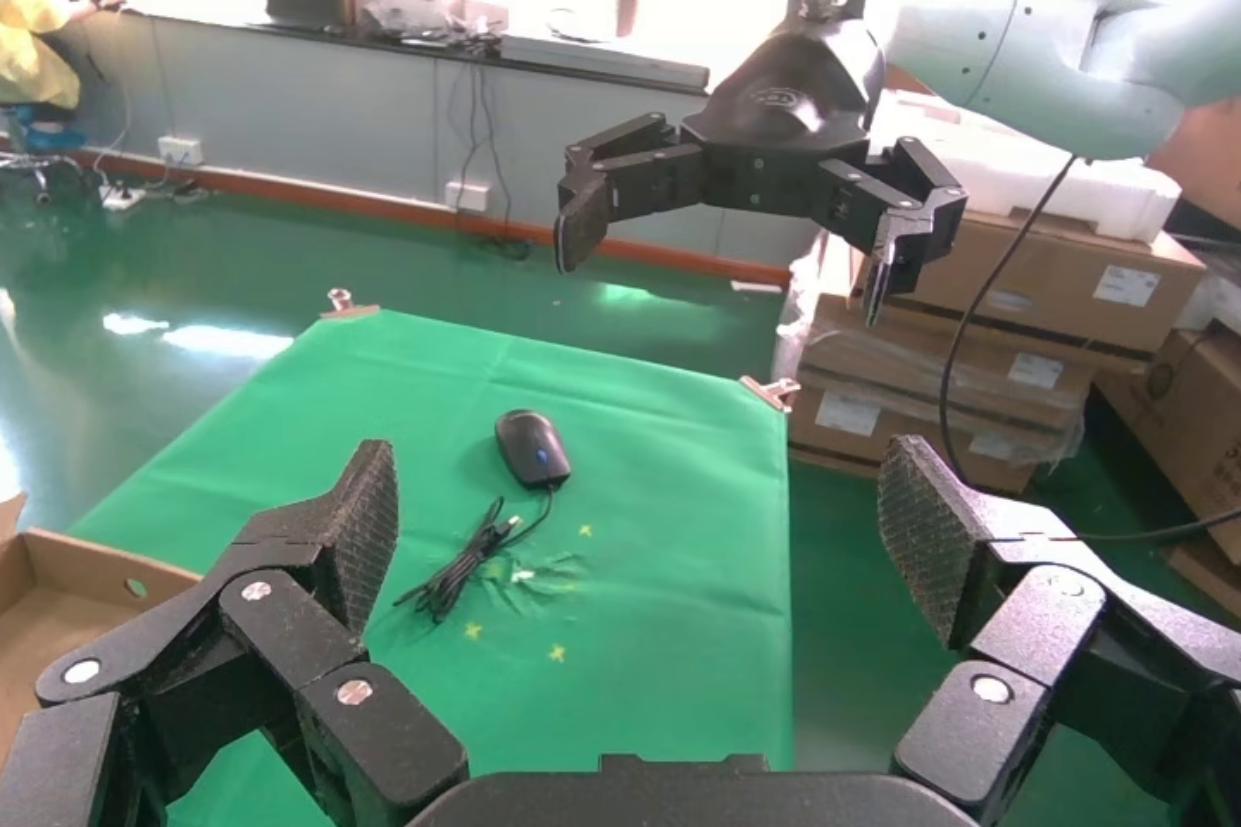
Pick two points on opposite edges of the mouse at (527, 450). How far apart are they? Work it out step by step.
Actual span ≈ 5.7 cm
Edges: (505, 460), (561, 437)
Apparent span = √((561 - 505)² + (460 - 437)²) = 61 px
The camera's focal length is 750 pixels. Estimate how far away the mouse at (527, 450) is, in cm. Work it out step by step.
Depth = focal length × actual span / apparent span = 750 × 5.7 / 61 = 70.1 cm
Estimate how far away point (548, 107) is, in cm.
264.6
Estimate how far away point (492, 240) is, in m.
2.997
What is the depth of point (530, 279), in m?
2.732
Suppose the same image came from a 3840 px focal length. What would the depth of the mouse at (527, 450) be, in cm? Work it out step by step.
Depth = focal length × actual span / apparent span = 3840 × 5.7 / 61 = 358.8 cm
